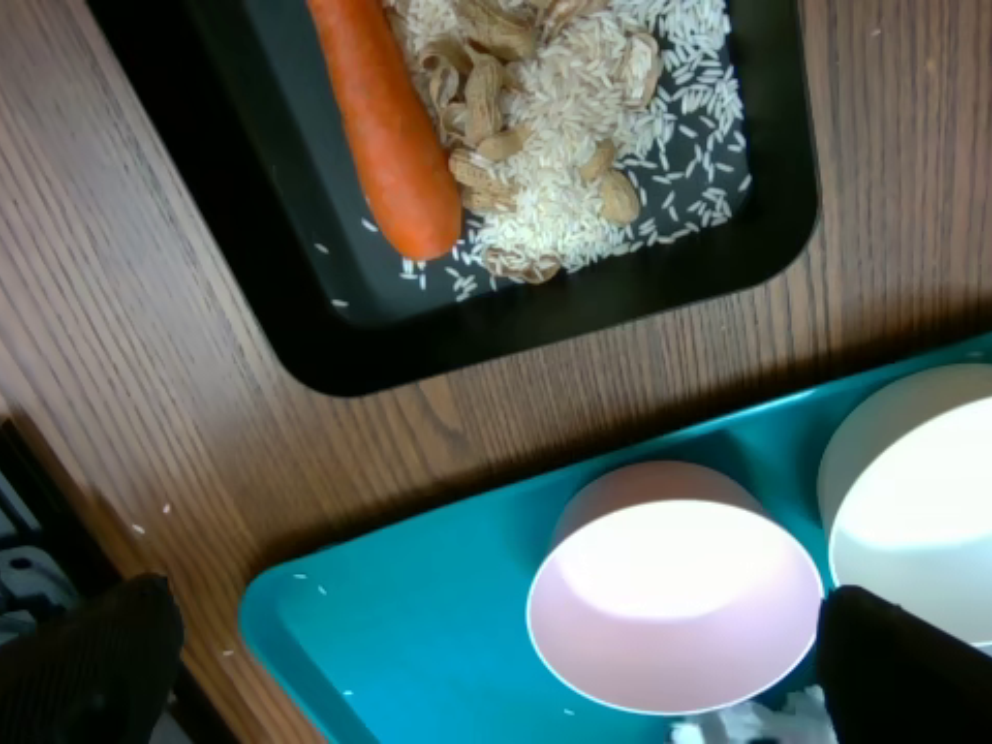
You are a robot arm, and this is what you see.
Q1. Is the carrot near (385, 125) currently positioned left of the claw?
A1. yes

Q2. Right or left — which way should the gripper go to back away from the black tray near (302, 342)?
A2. right

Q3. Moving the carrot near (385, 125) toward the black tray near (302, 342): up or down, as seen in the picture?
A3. down

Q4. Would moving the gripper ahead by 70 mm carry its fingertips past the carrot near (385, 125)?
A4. no

